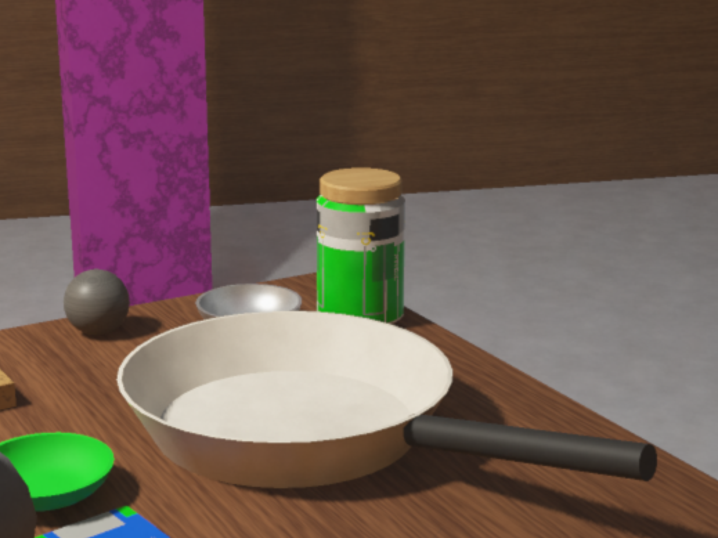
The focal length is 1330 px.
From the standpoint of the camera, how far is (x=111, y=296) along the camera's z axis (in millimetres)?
1116

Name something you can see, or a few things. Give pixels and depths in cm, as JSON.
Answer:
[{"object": "jar", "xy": [361, 244], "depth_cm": 112.2}, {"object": "pan", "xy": [321, 399], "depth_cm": 101.0}, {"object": "ball", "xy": [96, 302], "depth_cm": 111.0}]

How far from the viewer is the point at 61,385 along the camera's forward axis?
1.04 meters

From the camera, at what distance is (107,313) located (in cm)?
111.4

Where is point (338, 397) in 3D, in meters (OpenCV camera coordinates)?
(-0.016, 0.098, 1.012)

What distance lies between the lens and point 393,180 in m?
1.13

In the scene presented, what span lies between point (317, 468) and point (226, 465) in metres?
0.06

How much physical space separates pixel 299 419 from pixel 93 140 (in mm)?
1799

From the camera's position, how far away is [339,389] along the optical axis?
1.03 m

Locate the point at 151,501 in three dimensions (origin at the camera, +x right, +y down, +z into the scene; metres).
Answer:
(-0.135, 0.152, 0.863)

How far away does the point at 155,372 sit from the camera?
3.277ft

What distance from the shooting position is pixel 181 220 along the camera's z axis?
9.245 ft

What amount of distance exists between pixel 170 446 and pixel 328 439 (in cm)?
11.5

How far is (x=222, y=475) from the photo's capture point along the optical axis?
88.4 centimetres

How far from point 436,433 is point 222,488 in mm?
147
